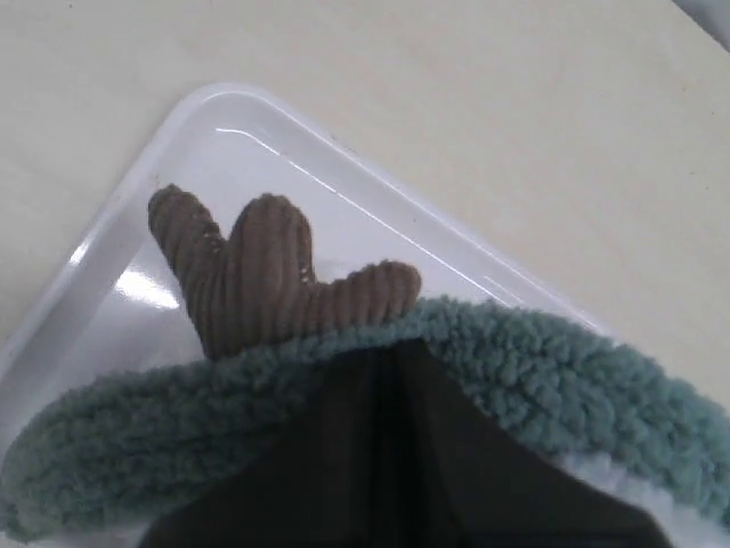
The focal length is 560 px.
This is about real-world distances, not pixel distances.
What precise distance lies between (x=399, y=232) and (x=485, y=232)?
0.156 feet

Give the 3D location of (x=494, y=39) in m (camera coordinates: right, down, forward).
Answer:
(0.069, -0.113, 0.302)

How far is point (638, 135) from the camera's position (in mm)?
328

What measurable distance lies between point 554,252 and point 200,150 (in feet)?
0.610

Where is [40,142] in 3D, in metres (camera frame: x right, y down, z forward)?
(-0.127, -0.043, 0.222)

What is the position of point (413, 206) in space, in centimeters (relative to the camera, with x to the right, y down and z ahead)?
(2.3, -2.1, 26.7)

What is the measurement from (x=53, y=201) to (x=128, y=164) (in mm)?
31

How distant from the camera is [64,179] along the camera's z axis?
224 millimetres

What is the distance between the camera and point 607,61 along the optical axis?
1.073ft

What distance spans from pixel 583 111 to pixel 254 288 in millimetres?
259

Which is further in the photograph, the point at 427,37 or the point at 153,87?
the point at 427,37

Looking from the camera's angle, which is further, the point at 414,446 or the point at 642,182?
the point at 642,182

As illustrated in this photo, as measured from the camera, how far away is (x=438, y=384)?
95 mm

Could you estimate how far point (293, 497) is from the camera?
0.062 m

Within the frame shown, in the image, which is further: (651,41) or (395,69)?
(651,41)

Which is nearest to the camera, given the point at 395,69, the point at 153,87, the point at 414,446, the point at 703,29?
the point at 414,446

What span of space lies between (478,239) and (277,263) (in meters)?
0.172

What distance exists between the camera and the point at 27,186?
0.219 metres

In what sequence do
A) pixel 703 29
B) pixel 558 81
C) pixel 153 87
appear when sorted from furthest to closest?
1. pixel 703 29
2. pixel 558 81
3. pixel 153 87

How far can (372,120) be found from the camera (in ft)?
0.893

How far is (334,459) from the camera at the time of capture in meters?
0.072

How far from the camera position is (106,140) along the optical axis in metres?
0.231

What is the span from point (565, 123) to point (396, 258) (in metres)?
0.129
